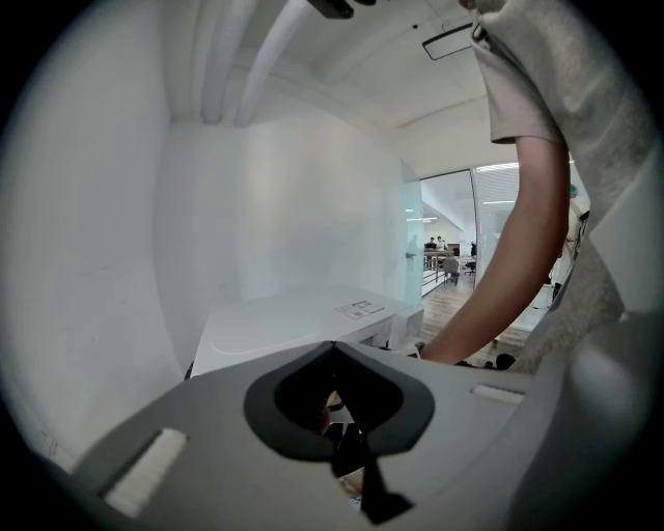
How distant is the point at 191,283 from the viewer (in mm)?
740

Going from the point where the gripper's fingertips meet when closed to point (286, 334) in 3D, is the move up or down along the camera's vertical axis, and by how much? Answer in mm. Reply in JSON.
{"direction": "down", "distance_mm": 60}

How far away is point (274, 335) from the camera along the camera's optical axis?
0.737 feet

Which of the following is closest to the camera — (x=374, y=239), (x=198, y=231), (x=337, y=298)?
(x=337, y=298)

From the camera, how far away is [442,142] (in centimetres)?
174.8

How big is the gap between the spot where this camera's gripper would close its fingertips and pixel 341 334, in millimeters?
136

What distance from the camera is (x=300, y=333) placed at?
23.5cm

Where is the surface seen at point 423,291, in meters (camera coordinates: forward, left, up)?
(2.972, -1.891, -0.604)

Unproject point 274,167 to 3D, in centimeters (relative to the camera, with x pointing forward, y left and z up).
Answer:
(96.3, 41.0, 67.2)

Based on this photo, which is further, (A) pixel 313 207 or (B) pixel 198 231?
(A) pixel 313 207

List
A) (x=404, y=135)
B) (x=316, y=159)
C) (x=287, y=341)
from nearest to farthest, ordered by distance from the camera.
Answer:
(x=287, y=341), (x=316, y=159), (x=404, y=135)

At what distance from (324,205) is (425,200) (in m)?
2.269

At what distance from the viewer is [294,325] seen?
262 mm

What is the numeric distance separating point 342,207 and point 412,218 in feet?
4.139

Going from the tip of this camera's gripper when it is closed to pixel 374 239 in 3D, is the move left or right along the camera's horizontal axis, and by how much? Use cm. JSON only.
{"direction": "right", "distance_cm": 41.2}

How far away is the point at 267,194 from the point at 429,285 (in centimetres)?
358.0

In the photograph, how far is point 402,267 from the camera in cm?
190.6

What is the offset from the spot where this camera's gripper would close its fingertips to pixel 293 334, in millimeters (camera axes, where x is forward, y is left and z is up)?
(121, 71, -60)

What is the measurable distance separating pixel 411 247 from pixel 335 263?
1309 mm

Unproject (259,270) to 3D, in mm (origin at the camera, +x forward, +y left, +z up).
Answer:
(971, 478, -47)

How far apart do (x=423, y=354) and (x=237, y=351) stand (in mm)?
247

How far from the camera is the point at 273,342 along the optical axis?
0.675ft

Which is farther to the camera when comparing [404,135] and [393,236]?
[404,135]

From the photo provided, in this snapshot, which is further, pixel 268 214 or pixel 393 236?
pixel 393 236

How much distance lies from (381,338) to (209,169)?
1212 millimetres

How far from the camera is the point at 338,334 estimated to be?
0.232m

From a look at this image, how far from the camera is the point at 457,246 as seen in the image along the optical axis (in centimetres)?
333.9
